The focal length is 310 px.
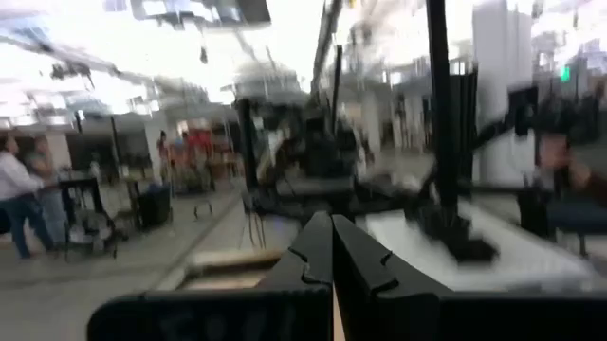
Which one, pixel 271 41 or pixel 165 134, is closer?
pixel 271 41

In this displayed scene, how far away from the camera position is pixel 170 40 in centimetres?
359.8

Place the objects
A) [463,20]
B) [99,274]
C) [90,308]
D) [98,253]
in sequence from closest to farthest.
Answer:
[90,308] < [99,274] < [463,20] < [98,253]

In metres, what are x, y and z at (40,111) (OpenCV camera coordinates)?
(-3.271, -0.763, 3.736)

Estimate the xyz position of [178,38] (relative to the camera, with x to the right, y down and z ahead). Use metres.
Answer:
(-1.504, -1.596, 3.604)

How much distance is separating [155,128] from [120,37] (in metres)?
1.148

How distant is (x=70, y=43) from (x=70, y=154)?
1.329m

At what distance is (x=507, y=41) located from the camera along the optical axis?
2672mm

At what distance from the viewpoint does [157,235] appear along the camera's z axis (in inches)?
132.85

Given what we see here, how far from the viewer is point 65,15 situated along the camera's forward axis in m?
3.273

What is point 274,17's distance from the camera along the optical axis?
3560mm

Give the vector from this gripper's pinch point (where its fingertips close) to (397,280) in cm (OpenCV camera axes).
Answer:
(0.8, 0.3, -4.8)

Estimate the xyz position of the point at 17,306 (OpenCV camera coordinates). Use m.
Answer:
(-2.195, 1.015, 2.318)

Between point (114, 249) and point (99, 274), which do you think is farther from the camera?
point (114, 249)

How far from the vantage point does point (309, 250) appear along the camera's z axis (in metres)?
0.075

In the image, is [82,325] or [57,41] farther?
[57,41]

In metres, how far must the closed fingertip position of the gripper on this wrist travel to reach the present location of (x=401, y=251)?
0.440

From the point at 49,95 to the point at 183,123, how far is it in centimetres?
157.6

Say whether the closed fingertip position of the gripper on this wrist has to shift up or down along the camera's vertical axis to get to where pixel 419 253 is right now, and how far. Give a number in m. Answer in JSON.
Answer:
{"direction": "down", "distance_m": 0.111}

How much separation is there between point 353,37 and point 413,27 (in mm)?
597

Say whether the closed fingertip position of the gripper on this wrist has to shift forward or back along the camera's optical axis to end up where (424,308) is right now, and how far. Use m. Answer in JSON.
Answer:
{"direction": "back", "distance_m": 0.069}

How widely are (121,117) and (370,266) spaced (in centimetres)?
469.8

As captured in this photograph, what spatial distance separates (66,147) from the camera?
146.71 inches

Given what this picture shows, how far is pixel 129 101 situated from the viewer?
4.007 meters

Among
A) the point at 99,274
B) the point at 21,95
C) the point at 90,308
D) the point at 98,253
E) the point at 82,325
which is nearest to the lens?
the point at 82,325

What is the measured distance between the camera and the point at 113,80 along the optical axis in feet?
12.843

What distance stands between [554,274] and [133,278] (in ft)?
9.339
